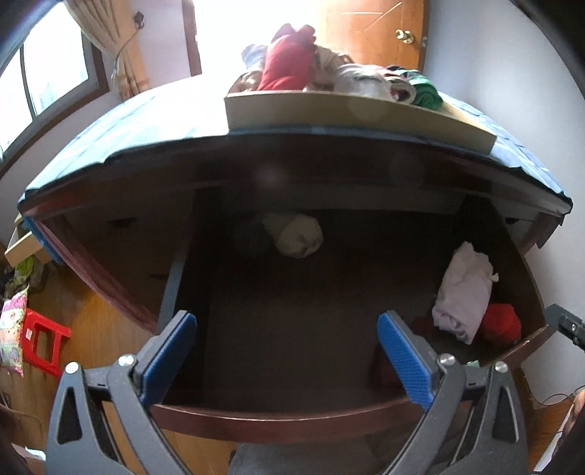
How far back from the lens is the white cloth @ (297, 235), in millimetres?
About 333 millimetres.

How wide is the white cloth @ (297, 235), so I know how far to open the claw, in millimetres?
About 79 millimetres.

